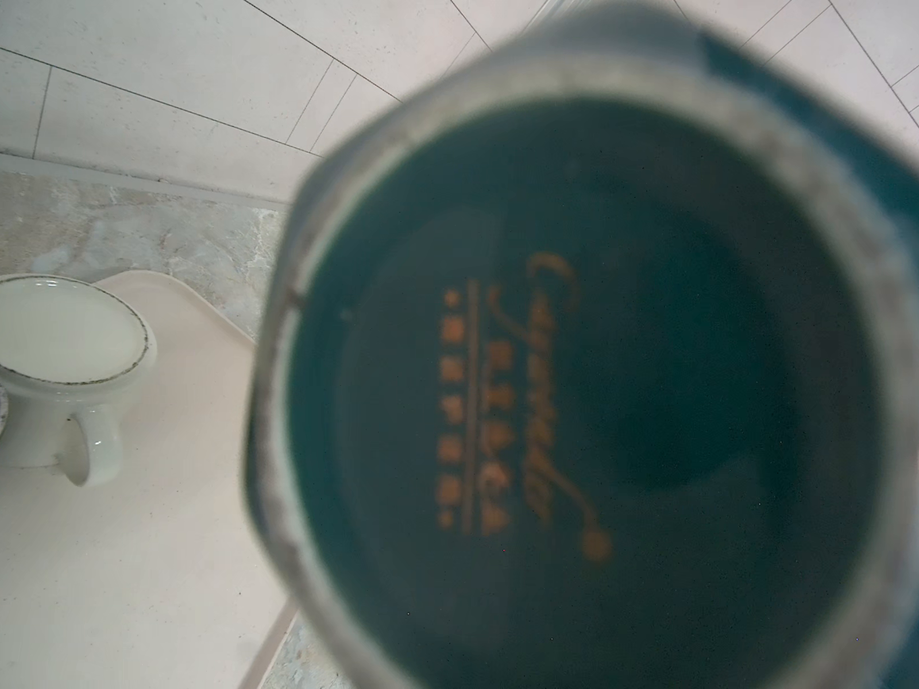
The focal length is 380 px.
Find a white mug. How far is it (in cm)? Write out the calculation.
Location: (64, 343)
Edge pixels: (65, 278), (65, 475)
Size in the image = 475 − 278 = 197 px
True size ≈ 11.3 cm
Distance = focal length × true size / size in the image = 380 × 11.3 / 197 = 21.8 cm
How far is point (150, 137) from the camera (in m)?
0.40
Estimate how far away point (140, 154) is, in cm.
40.8
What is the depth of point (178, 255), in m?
0.39
